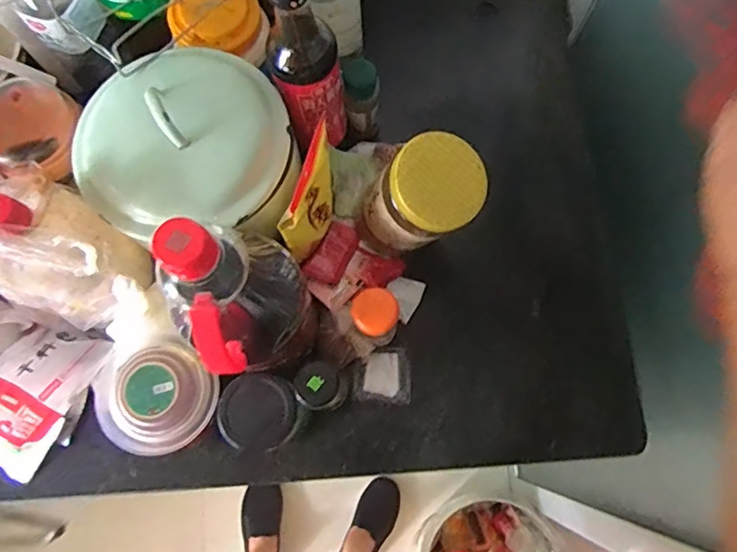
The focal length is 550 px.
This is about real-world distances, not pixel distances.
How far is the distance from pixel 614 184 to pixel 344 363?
13.47 inches

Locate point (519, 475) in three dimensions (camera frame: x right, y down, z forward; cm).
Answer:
(33.4, 44.3, 122.5)

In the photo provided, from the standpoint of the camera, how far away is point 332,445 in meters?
0.56

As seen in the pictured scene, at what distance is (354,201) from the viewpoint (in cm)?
60.1

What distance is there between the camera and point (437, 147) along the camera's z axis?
1.546ft

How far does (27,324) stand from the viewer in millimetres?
571

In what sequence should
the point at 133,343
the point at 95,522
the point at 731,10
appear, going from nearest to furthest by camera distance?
1. the point at 731,10
2. the point at 133,343
3. the point at 95,522

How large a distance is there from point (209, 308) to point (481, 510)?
90.2cm

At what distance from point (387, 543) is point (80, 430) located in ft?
2.87

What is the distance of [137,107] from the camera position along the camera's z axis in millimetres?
453

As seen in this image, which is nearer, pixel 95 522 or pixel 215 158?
pixel 215 158

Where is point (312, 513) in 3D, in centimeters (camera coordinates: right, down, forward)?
(-12.9, 55.0, 128.1)

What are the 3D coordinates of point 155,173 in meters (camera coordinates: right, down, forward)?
(-0.176, -0.085, 0.457)

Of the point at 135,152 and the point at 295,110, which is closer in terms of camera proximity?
the point at 135,152

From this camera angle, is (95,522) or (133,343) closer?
(133,343)

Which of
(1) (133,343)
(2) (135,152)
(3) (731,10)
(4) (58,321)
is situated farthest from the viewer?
(4) (58,321)

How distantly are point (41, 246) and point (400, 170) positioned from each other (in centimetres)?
28.3

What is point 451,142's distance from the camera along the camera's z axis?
47.6 cm

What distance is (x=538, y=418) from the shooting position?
1.851ft

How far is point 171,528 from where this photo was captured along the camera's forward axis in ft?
4.49

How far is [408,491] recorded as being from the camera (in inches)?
49.88

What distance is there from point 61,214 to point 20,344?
217 mm

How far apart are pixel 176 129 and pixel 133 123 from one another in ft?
0.12
